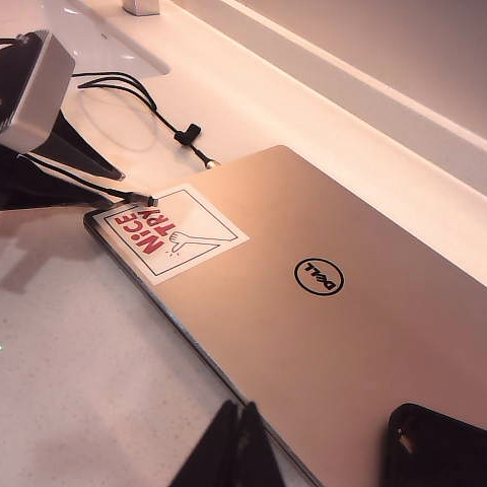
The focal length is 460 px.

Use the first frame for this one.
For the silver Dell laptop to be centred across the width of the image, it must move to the left.
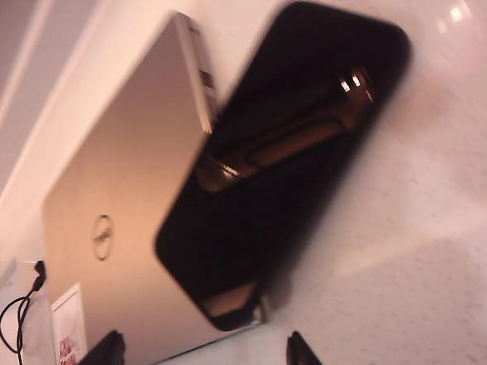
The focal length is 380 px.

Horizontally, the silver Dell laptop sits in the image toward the left.
